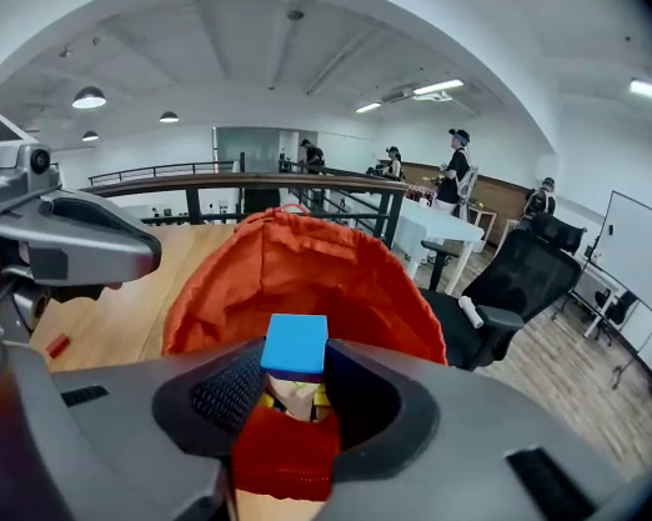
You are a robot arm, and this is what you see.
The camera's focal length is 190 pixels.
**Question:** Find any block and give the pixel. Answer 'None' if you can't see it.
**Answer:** (x=295, y=344)

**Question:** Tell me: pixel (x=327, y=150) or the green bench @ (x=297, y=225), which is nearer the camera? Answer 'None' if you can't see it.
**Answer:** None

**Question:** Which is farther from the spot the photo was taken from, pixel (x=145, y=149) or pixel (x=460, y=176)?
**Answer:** pixel (x=145, y=149)

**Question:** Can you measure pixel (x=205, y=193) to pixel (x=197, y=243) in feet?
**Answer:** 21.1

